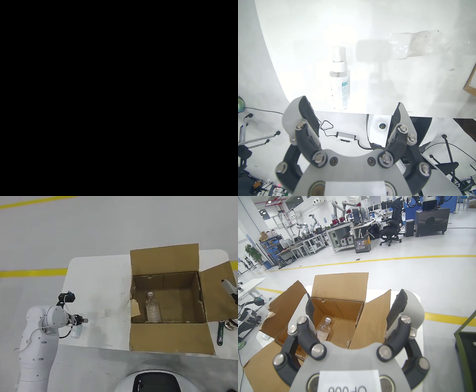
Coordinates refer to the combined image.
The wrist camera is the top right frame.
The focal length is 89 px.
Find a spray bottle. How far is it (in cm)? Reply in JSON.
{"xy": [339, 79], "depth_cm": 18.4}
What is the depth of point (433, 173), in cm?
43.1
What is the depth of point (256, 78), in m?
0.891
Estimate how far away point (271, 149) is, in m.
1.730
